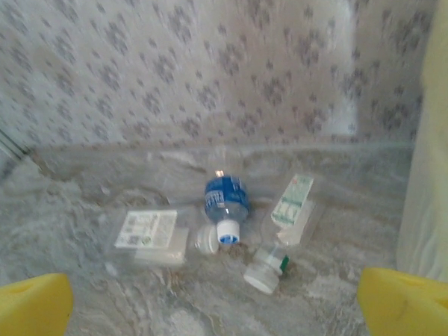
I need the bottle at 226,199 lined up with the gripper without moving the gripper. Should I move it left or right, as it appears in the image?
a) left
b) right
-> a
For the bottle at 226,199 to reach the location of the white cap at 228,228, what distances along the camera's left/right, up/down and forward/back are needed?
a) 0.1 cm right, 3.7 cm down, 1.1 cm back
b) 0.1 cm right, 3.7 cm up, 1.1 cm back
-> a
